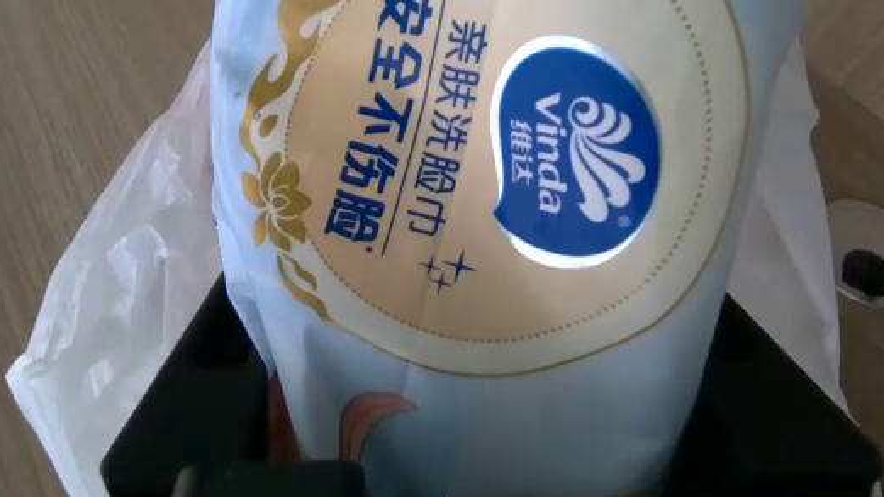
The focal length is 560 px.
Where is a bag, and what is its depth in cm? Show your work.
Location: (492, 78)
Edges: (216, 213), (742, 213)
Size in the image = 742 − 216 = 526 px
Real size ≈ 6.8 cm
Depth = focal length × real size ÷ size in the image = 560 × 6.8 ÷ 526 = 7.2 cm
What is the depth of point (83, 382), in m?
0.172
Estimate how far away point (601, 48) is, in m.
0.064
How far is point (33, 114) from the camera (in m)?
0.335
